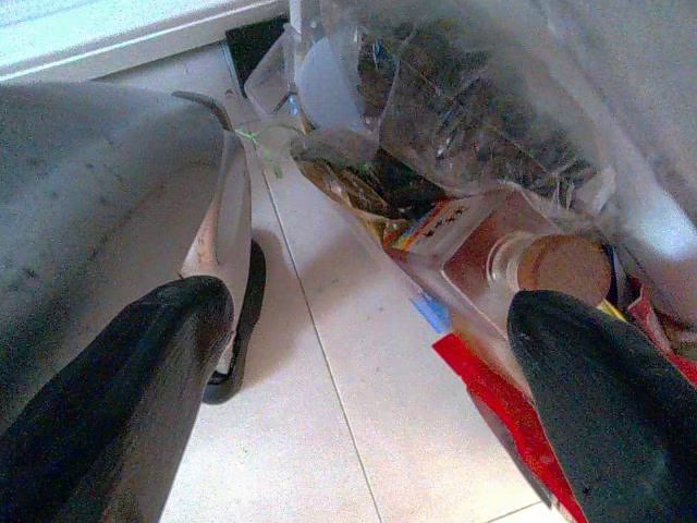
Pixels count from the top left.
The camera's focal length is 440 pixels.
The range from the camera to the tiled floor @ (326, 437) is 589 millimetres.
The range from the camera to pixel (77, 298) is 99 millimetres.
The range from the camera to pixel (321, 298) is 582 millimetres.
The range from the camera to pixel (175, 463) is 78 millimetres.
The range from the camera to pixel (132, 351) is 68 millimetres.
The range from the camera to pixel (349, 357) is 586 millimetres.
